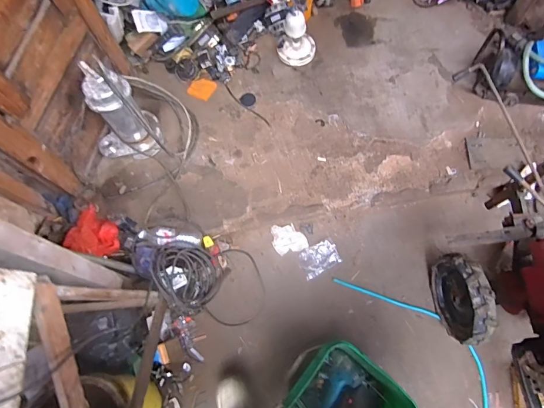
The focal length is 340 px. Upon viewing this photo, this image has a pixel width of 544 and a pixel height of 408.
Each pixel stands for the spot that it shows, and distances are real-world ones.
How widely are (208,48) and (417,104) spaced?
0.972 m

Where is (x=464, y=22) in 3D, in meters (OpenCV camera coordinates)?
(0.959, -0.903, 1.633)

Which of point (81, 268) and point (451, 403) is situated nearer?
point (81, 268)

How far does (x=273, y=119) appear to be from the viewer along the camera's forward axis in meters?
1.543

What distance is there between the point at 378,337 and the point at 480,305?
0.393 metres

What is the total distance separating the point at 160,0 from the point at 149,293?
1.174 m

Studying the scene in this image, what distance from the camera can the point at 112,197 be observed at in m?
1.407

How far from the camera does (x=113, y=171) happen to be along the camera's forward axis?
4.795ft

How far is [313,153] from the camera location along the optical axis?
4.713ft

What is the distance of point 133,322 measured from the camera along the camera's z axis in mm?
1128

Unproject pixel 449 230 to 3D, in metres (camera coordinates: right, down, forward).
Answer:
(0.722, 0.107, 1.344)

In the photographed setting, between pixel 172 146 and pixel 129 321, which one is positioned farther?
pixel 172 146

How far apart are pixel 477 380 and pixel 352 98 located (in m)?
1.208

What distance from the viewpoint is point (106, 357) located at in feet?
3.468

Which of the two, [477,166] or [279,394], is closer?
[279,394]

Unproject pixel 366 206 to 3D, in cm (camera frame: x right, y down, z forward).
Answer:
(39.0, 1.1, 138.3)

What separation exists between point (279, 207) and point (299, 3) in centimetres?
95.5

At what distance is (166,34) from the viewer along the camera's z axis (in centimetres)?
154.9

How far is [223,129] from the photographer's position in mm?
1499

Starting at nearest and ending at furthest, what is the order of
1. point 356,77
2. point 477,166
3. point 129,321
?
point 129,321 < point 477,166 < point 356,77

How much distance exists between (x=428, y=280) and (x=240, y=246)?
745mm

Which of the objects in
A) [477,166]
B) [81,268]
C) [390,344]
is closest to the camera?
[81,268]

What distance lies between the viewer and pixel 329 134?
1.469 m
